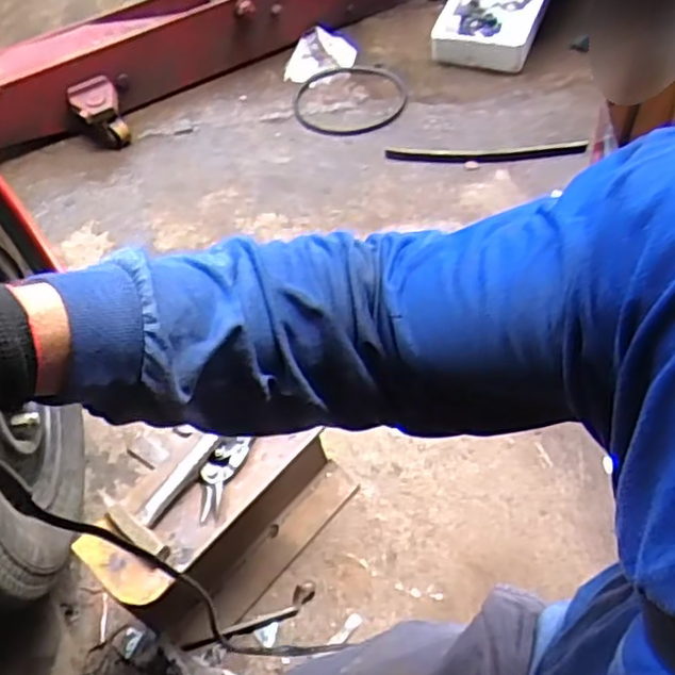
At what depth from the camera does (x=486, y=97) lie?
1785 millimetres

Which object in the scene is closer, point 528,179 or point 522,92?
point 528,179

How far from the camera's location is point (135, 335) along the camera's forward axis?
32.5cm

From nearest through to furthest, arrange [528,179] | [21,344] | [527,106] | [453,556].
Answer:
[21,344]
[453,556]
[528,179]
[527,106]

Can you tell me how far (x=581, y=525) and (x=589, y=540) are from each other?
2.5 cm

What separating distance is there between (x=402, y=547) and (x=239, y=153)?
1.091 m

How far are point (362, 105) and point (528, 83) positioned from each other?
0.439 m

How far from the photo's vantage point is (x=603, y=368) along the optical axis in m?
0.317

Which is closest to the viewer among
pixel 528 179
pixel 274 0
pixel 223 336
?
pixel 223 336

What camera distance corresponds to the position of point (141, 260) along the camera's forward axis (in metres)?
0.335

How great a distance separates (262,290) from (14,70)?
1.549 metres

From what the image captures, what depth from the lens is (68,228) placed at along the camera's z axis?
1623mm

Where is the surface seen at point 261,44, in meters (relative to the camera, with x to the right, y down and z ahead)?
(-0.216, -0.832, 1.969)

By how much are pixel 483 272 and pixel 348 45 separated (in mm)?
1869

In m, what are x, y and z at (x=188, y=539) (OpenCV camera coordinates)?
(-0.171, 0.233, 0.801)

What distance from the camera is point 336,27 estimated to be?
2096 mm

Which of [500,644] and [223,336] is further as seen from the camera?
[500,644]

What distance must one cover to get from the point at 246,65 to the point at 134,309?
6.072 feet

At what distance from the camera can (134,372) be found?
331 mm

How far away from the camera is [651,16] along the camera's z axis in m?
1.303

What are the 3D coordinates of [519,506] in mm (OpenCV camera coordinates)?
(279, 260, 1069)

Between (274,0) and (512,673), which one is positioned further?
(274,0)

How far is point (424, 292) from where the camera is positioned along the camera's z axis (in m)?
0.378
